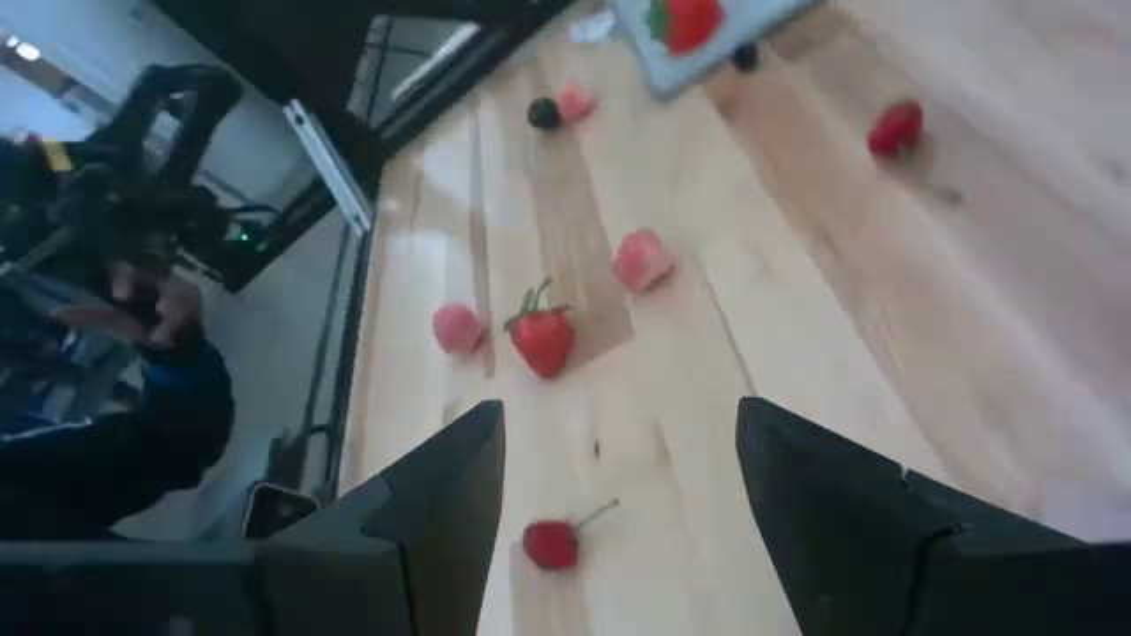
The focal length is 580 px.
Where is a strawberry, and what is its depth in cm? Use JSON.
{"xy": [543, 336], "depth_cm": 29.3}
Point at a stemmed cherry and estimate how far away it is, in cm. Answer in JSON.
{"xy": [552, 543], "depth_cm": 24.0}
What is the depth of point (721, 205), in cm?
29.4
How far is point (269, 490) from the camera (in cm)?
34.0
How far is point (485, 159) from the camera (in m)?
0.487
